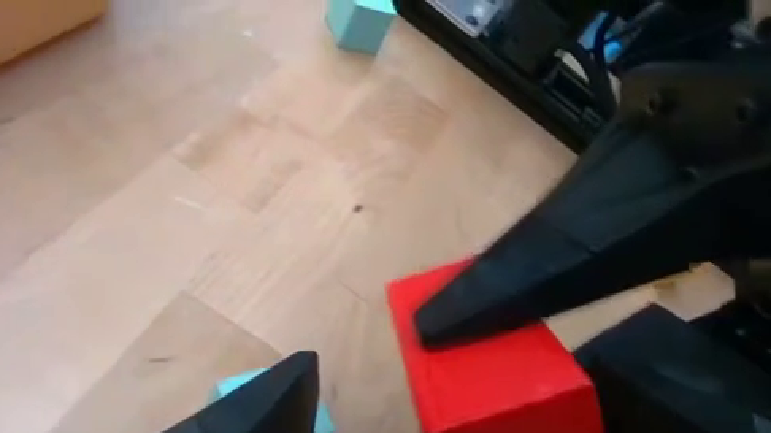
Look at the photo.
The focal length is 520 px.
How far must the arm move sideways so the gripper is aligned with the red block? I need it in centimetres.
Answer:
The side offset from the fingertips to the red block works out to 0.7 centimetres to the right.
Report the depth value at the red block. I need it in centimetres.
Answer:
The camera sees the red block at a depth of 8.6 centimetres.
